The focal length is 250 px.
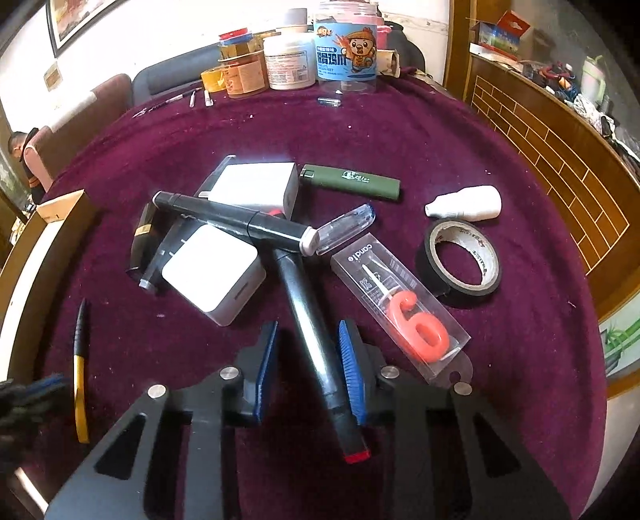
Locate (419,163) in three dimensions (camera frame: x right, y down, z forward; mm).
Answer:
(107, -95, 206)

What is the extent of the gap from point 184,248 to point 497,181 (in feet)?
0.936

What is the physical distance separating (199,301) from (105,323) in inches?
4.12

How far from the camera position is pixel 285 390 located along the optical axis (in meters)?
0.112

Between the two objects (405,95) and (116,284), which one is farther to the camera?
(405,95)

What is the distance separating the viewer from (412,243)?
0.512 feet

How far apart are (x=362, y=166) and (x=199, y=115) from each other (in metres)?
0.310

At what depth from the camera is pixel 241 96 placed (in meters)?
0.355

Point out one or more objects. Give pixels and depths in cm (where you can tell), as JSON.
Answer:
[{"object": "black tape roll", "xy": [458, 262], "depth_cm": 14.5}, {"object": "wooden brick-pattern ledge", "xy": [552, 151]}, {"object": "green lighter", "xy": [350, 182], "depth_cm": 17.8}, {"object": "small white bottle", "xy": [466, 204], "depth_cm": 14.9}]

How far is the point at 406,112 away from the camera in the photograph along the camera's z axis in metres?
0.266

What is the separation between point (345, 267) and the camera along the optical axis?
0.134 meters

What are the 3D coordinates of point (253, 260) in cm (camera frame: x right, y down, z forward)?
(-2.9, -0.1, 12.8)

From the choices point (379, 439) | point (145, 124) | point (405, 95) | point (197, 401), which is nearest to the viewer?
point (197, 401)

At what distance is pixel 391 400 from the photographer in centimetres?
6.8

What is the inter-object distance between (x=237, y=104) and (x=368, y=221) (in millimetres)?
336

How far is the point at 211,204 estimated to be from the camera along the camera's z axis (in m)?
0.148

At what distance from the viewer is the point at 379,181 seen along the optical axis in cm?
17.4

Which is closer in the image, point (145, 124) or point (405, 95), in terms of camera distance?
point (405, 95)
